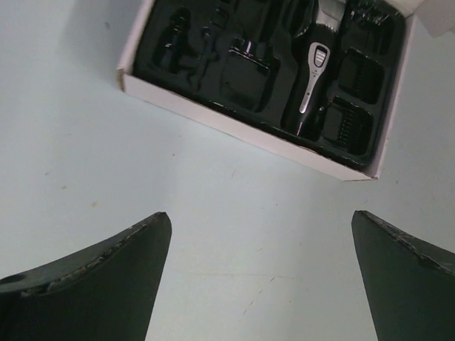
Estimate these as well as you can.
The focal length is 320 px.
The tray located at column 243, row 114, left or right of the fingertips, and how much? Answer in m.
0.016 metres to the left

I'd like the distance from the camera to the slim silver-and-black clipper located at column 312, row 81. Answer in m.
0.330 metres

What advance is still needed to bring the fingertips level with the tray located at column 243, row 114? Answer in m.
0.154 metres

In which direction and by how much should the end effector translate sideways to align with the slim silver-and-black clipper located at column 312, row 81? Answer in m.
0.053 metres to the right

